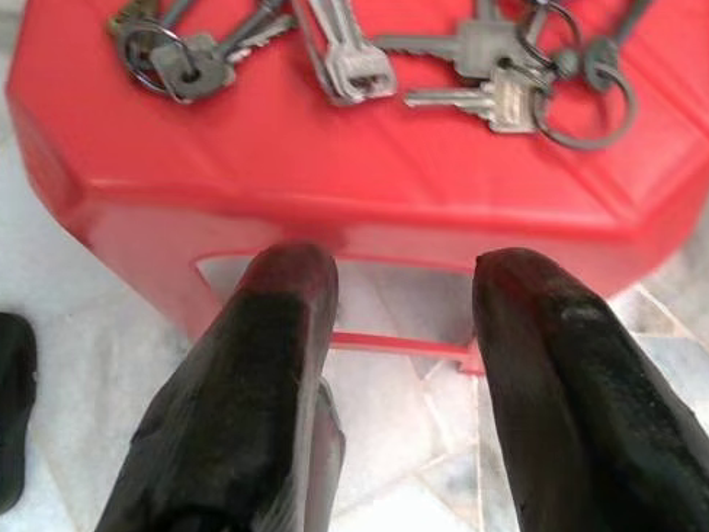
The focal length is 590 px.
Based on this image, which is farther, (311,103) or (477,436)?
(477,436)

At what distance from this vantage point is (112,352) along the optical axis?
24.82 inches

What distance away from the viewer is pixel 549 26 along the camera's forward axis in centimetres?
20.7

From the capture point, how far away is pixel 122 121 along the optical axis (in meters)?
0.214

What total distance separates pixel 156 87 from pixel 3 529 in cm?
58.2

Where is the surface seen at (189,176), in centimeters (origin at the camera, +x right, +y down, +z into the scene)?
(-6.0, -3.2, 21.0)

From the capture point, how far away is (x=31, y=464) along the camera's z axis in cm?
61.2

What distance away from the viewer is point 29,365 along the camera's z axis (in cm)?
62.2

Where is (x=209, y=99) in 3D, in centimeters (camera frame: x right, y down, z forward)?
(-5.3, -6.0, 21.0)

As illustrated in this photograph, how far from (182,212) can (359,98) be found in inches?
3.05

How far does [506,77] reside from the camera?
7.89 inches

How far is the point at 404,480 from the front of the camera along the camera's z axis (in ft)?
2.007

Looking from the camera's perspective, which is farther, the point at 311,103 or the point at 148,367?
the point at 148,367

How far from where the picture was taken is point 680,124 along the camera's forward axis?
0.211 metres

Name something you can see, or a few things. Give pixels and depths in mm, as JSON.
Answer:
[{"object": "red stool", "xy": [343, 172], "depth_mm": 207}, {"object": "keys", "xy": [387, 48], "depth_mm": 206}]

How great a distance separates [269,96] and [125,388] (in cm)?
50.2

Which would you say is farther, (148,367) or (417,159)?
(148,367)

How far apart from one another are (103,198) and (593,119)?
0.592 ft
